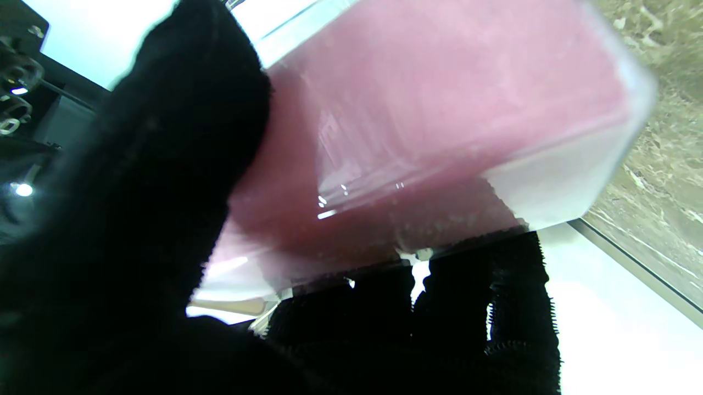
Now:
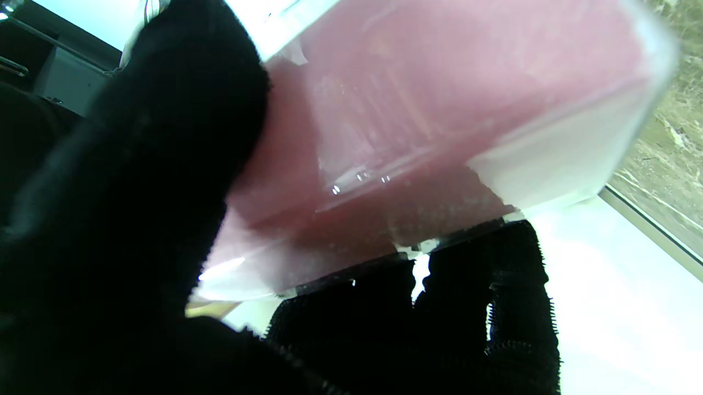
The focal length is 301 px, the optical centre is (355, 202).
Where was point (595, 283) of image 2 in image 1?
[586, 323]
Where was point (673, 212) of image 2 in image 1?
[649, 249]
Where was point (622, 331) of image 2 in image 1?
[618, 373]
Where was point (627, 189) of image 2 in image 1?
[605, 227]
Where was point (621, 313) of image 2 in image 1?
[616, 354]
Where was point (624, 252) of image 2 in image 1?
[611, 289]
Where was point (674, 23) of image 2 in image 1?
hidden
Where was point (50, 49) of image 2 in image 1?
[55, 97]
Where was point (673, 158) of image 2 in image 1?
[638, 199]
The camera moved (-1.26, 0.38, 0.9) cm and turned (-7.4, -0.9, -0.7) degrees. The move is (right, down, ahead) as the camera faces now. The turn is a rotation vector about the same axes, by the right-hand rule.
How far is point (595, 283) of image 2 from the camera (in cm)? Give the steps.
Same point in image 1: (586, 323)
Lens distortion: small
Corrected for the turn = (586, 323) rotated by (7.4, 0.9, 0.7) degrees = (582, 284)
Parallax in x = 582 − 595 = -13 px
Pixels from centre = 582 − 355 = 227 px
Depth = (focal length × move right − pixels from centre × move ahead) / parallax = (301 × (-1.26) − 227 × 0.9) / (-13) = (-379.26 − 204.3) / (-13) = -583.56 / (-13) = 44.9 cm
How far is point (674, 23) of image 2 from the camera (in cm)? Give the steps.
Same point in image 1: hidden, so can't triangulate
Estimated depth ≈ 15.9 cm
